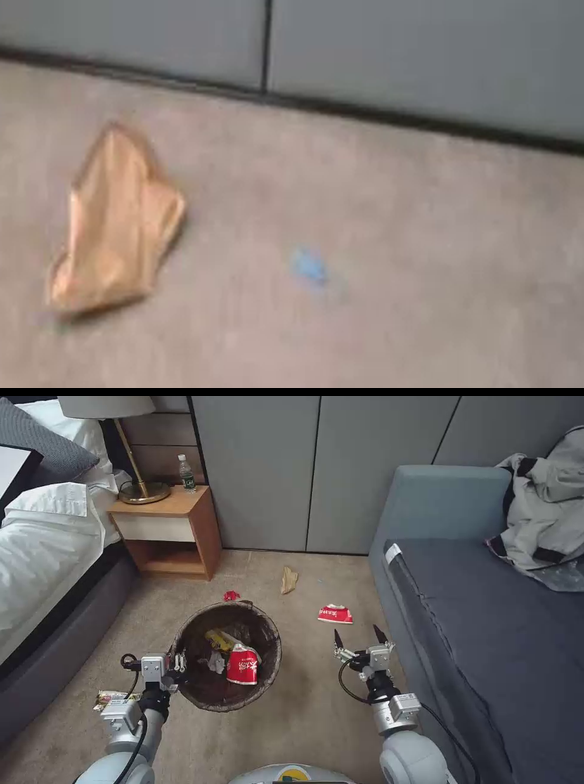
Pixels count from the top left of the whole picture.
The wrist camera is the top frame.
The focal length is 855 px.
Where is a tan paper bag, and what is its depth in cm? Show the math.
Location: (113, 240)
Edge pixels: (71, 318), (153, 153)
Size in the image = sqrt((153 - 71)^2 + (318 - 153)^2) = 184 px
Real size: about 19.1 cm
Depth = focal length * real size / size in the image = 855 * 19.1 / 184 = 88.8 cm
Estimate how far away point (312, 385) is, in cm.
73.1
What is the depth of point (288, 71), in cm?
109.7
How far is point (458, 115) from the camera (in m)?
1.074
